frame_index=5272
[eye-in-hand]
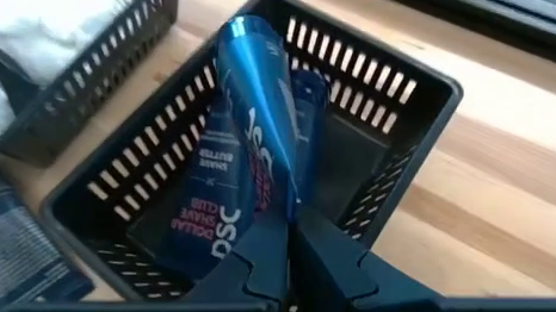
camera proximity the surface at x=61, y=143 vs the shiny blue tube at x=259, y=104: the shiny blue tube at x=259, y=104
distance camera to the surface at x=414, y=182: 21.2 cm
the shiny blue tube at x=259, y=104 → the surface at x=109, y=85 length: 14.0 cm
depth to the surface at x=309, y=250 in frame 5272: 7.9 cm
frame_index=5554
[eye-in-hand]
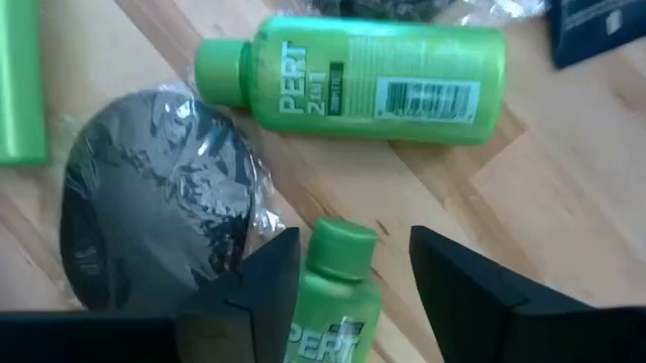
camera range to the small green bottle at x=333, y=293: 10.6 cm
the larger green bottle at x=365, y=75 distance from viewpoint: 10.3 cm
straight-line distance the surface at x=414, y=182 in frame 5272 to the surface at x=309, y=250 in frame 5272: 14.9 cm
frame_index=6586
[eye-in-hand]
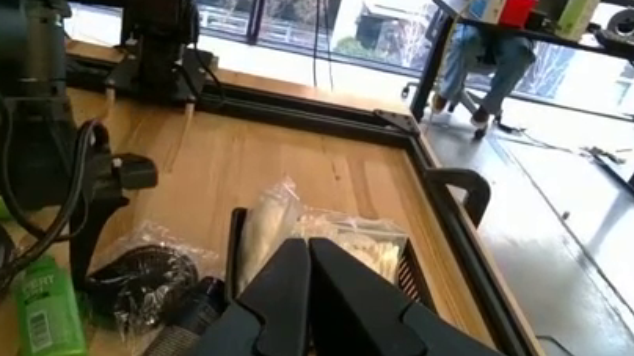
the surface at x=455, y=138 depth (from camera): 315.9 cm
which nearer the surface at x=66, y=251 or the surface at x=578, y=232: the surface at x=66, y=251
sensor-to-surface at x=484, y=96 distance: 320.3 cm
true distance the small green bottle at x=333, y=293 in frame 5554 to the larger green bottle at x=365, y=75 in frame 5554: 7.0 cm
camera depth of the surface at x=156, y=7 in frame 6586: 60.0 cm
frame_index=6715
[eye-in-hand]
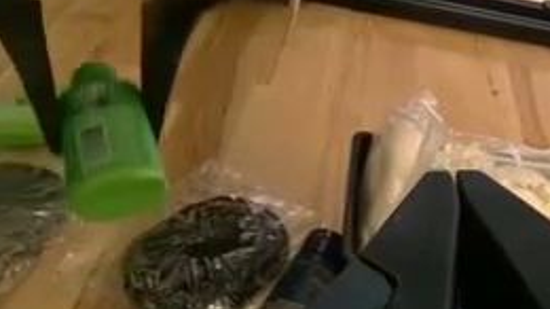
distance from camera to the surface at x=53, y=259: 40.2 cm
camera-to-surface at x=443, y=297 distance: 6.5 cm
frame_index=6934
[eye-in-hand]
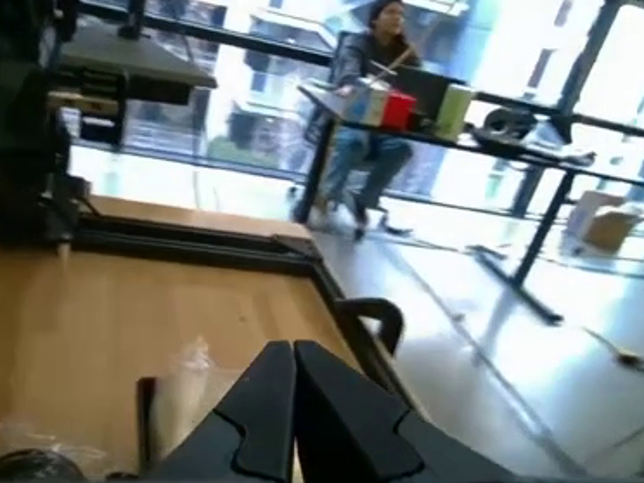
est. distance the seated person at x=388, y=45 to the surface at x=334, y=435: 289.4 cm
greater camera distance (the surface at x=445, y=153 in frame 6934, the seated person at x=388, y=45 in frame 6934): the surface at x=445, y=153 in frame 6934
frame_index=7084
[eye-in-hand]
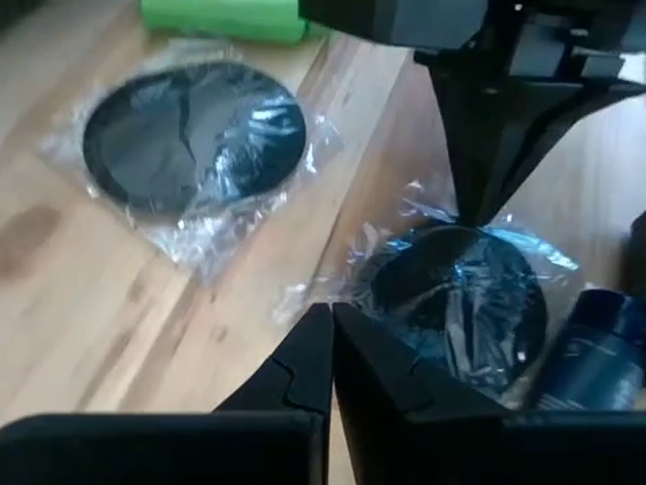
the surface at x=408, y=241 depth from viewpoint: 20.0 cm
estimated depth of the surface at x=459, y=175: 20.0 cm
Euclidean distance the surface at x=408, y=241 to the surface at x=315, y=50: 11.7 cm
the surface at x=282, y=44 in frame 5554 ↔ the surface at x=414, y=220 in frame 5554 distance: 8.0 cm
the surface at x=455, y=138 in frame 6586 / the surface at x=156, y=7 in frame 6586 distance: 275.4 cm
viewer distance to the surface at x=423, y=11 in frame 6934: 372.4 cm
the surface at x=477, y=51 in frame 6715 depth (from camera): 65.8 cm
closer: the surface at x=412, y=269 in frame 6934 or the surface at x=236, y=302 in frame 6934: the surface at x=236, y=302 in frame 6934
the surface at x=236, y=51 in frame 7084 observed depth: 22.0 cm
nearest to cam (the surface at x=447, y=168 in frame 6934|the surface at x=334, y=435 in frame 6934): the surface at x=334, y=435 in frame 6934
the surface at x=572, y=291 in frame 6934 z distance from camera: 353.9 cm
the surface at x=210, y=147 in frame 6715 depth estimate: 49.3 cm
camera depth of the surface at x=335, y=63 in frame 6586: 363.5 cm
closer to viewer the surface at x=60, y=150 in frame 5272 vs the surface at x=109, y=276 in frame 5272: the surface at x=109, y=276 in frame 5272
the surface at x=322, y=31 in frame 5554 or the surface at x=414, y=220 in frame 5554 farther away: the surface at x=414, y=220 in frame 5554
